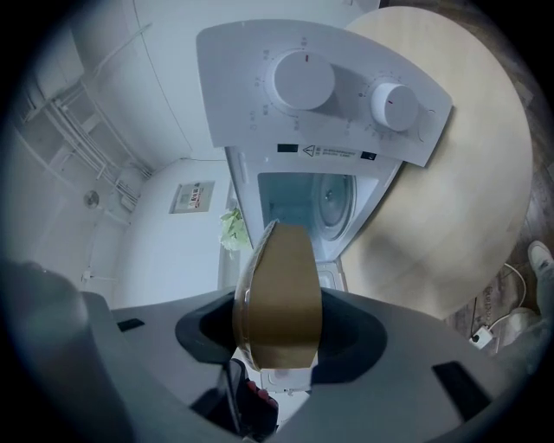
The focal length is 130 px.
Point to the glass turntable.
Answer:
(333, 201)

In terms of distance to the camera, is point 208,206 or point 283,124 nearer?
point 283,124

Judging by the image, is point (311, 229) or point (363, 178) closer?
point (363, 178)

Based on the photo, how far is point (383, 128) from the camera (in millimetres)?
82

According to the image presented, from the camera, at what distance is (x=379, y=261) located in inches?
8.63

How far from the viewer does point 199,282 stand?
1.009m

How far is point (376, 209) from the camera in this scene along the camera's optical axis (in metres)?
0.225

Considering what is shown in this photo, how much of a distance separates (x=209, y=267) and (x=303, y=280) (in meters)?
1.234

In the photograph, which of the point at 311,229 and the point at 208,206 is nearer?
the point at 311,229

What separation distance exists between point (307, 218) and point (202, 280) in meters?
1.097

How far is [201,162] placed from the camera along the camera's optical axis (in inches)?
61.95

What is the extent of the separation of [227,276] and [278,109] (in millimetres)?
1327

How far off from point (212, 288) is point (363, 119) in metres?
1.306

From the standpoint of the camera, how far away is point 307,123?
0.084 metres

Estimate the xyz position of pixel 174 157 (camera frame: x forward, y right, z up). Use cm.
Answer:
(150.9, -157.9, 99.5)

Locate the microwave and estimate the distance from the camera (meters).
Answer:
[259,112], 0.076 meters

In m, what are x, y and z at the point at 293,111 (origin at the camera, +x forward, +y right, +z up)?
(0.075, 0.010, 0.081)

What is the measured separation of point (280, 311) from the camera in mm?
65

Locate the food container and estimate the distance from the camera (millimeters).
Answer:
(279, 285), 77 millimeters

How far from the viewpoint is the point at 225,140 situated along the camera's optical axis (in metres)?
0.091
